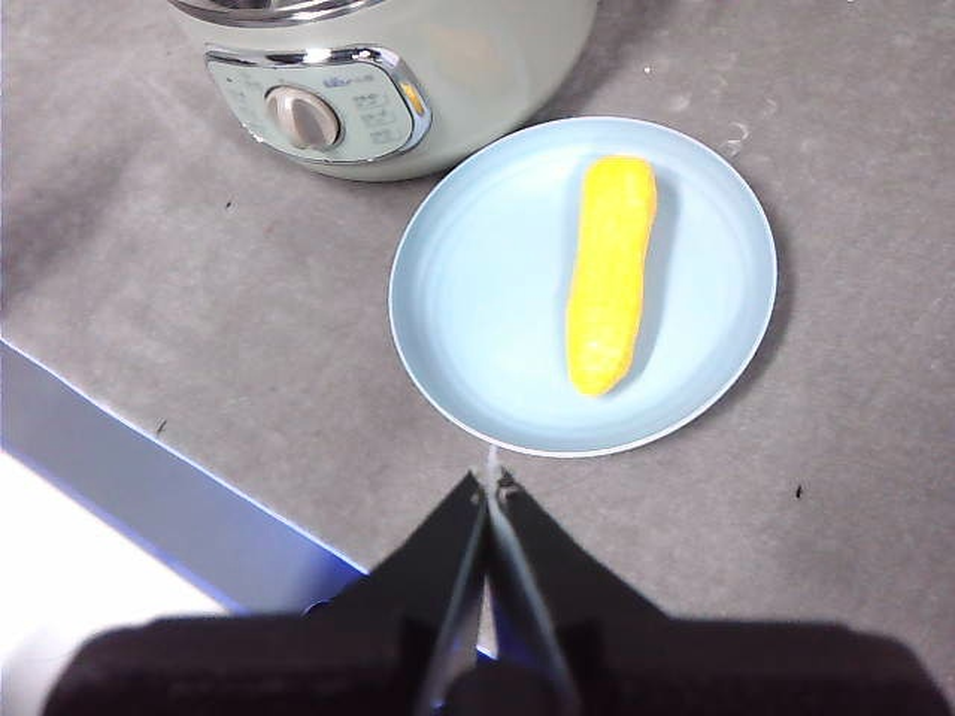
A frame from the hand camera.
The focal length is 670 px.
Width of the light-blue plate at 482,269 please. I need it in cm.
That'd be about 20 cm.

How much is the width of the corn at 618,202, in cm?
About 3 cm across.

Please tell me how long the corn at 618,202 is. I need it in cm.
I'd say 13 cm.

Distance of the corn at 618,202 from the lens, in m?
The corn at 618,202 sits about 0.34 m away.

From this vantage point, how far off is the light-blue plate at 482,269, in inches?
About 15 in from the camera.

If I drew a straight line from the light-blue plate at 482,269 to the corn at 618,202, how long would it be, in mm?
87 mm or so.

